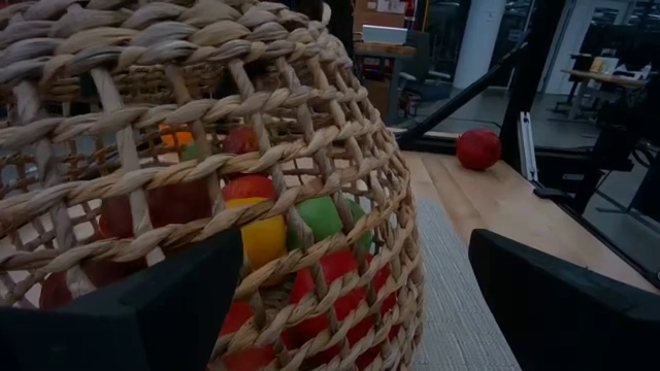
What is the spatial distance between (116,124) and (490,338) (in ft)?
1.043

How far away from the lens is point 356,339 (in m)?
0.186

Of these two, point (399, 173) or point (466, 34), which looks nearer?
point (399, 173)

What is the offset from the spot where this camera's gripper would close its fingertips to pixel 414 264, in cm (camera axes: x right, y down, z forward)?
(4.3, 3.1, 10.6)

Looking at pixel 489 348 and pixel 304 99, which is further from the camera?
pixel 489 348

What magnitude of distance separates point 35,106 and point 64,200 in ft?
0.129

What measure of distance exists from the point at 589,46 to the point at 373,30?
14.907 ft

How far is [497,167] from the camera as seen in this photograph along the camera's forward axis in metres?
0.704

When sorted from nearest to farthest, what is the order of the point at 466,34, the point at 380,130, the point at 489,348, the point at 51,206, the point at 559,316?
the point at 559,316 < the point at 51,206 < the point at 380,130 < the point at 489,348 < the point at 466,34

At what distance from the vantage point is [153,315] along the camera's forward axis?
6.2 cm

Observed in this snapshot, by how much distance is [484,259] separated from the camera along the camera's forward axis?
10.0 centimetres

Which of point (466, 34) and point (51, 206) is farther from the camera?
point (466, 34)

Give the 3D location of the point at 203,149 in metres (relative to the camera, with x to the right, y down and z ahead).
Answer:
(-0.057, -0.017, 0.146)

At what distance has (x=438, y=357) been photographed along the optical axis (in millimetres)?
271

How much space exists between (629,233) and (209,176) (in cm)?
272.0

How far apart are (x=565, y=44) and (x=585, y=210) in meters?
5.869

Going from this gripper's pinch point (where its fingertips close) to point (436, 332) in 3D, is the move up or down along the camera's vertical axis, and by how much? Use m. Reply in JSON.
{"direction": "down", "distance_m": 0.109}

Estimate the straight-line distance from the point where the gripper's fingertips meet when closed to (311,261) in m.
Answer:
0.052

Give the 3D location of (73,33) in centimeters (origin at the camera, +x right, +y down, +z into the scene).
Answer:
(-10.6, -6.3, 13.5)

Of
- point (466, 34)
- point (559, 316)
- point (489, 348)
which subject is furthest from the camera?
point (466, 34)

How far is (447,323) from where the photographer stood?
306 mm

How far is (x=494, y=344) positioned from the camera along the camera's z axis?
28.5 centimetres

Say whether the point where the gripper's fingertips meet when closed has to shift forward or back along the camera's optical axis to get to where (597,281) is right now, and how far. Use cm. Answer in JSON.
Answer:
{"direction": "back", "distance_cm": 3.9}

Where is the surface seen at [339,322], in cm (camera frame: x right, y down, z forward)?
(0.4, 7.2, 17.7)

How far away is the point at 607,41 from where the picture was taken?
480.9 cm

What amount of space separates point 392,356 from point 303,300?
3.42 inches

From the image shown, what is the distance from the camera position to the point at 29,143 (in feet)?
0.433
